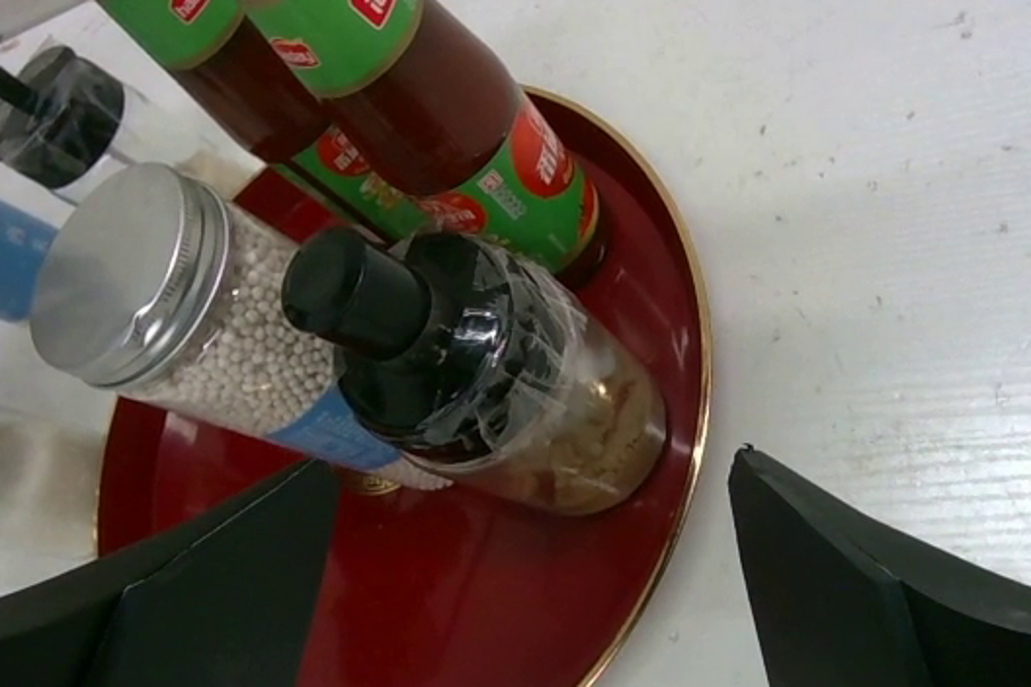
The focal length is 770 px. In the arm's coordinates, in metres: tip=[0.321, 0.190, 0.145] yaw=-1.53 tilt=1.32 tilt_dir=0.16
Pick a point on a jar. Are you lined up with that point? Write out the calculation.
Jar: at (155, 307)
Spot straight below the gripper: (716, 569)
Offset right in the image ≈ -0.080 m
Offset up in the image ≈ 0.042 m
Image right, in the arm's axes = (cos(yaw), sin(yaw)) = (cos(-1.53), sin(-1.53)) = (0.041, -0.999)
Image up, in the arm's axes = (-sin(yaw), cos(yaw)) = (0.999, 0.041)
Move = offset right * image right + offset up * image up = -0.080 * (0.041, -0.999) + 0.042 * (0.999, 0.041) = (0.039, 0.082) m
Goal = tip + move = (0.321, 0.190) + (0.039, 0.082) = (0.360, 0.272) m
Length of the move = sqrt(0.039^2 + 0.082^2) = 0.091 m
Lined up (within 0.02 m)? 0.091 >= 0.02, so no
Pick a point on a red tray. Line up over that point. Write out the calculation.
Red tray: at (471, 611)
Spot straight below the gripper: (716, 569)
Offset right in the image ≈ -0.090 m
Offset up in the image ≈ -0.008 m
Image right, in the arm's axes = (cos(yaw), sin(yaw)) = (cos(-1.53), sin(-1.53)) = (0.041, -0.999)
Image up, in the arm's axes = (-sin(yaw), cos(yaw)) = (0.999, 0.041)
Move = offset right * image right + offset up * image up = -0.090 * (0.041, -0.999) + (-0.008) * (0.999, 0.041) = (-0.012, 0.090) m
Goal = tip + move = (0.321, 0.190) + (-0.012, 0.090) = (0.309, 0.280) m
Length of the move = sqrt((-0.012)^2 + 0.090^2) = 0.091 m
Lined up before the move (within 0.02 m)? 0.091 >= 0.02, so no
